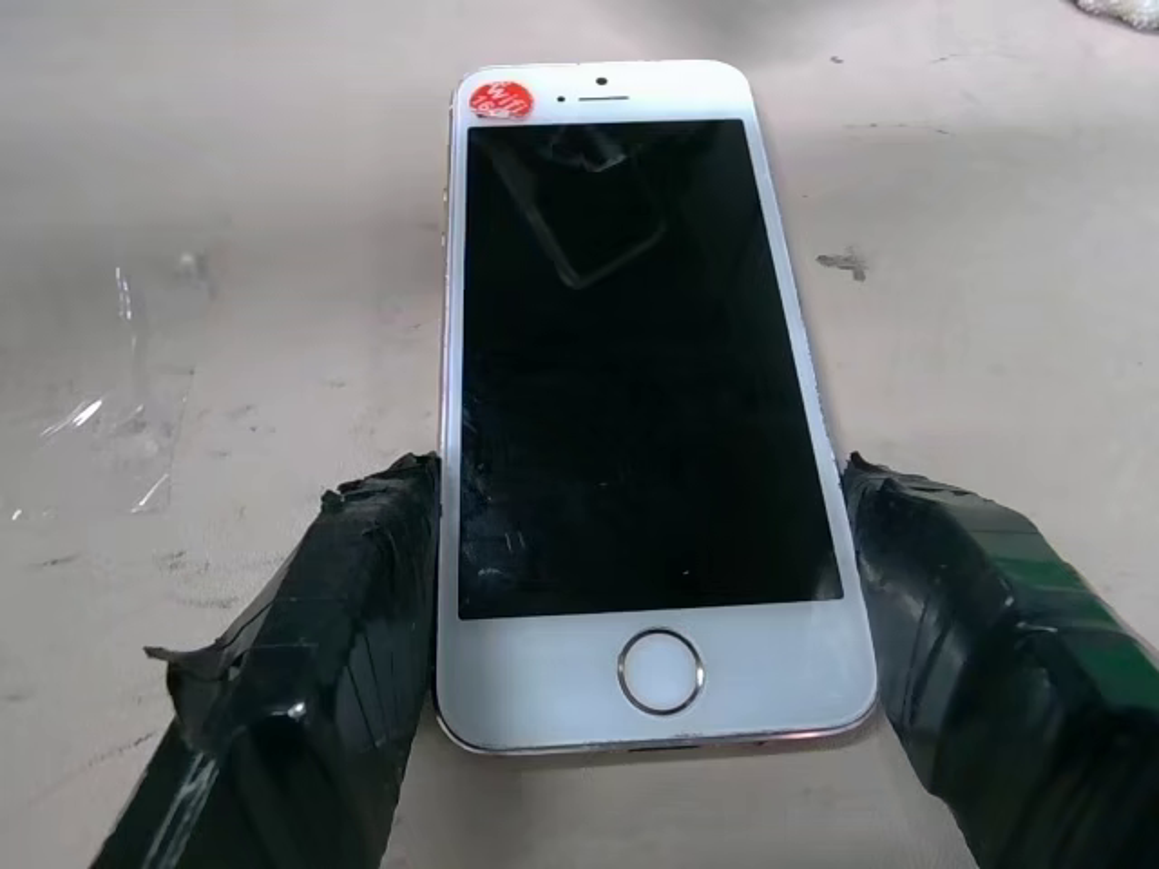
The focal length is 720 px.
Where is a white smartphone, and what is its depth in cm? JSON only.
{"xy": [649, 587], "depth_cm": 9.3}
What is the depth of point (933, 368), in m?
0.119
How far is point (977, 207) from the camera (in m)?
0.135
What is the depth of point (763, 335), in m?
0.112
